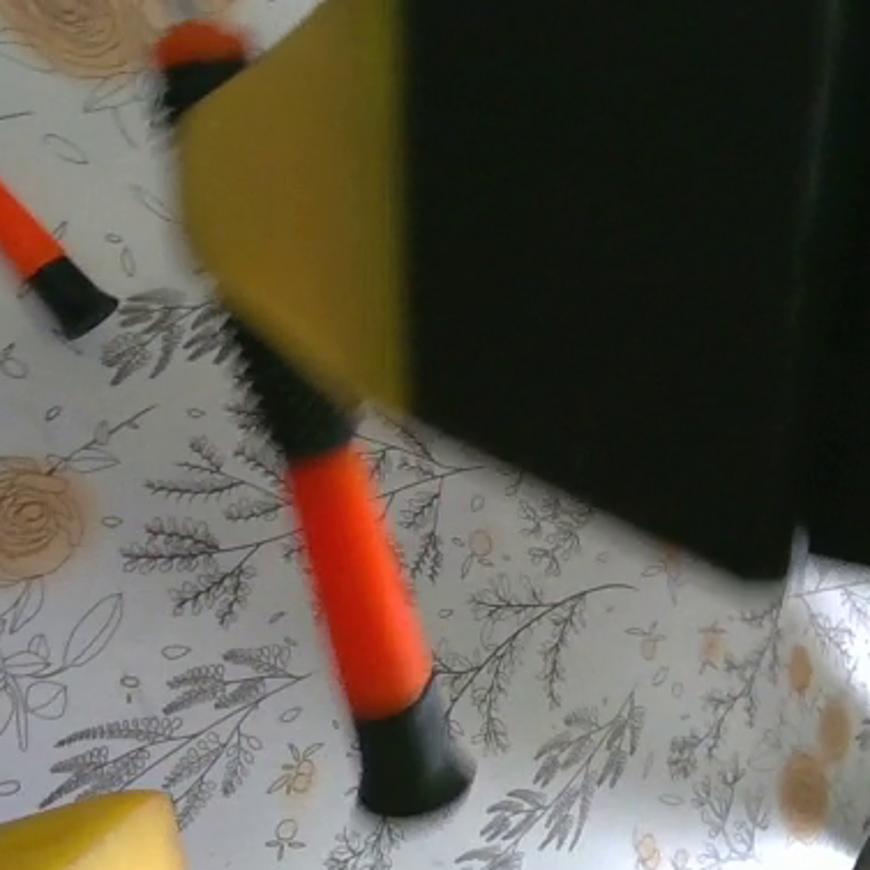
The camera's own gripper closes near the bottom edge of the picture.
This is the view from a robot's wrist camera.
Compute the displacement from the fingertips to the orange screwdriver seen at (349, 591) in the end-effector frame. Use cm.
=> 2 centimetres to the left; 2 centimetres up; 2 centimetres forward
